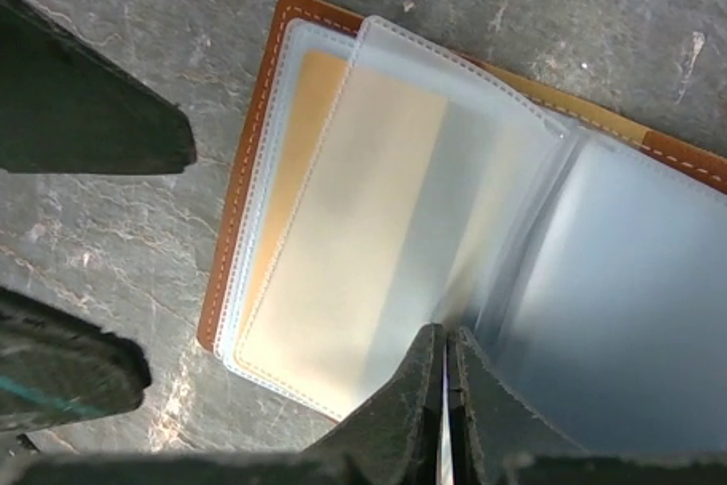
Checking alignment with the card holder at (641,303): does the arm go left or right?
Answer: Right for the card holder at (641,303).
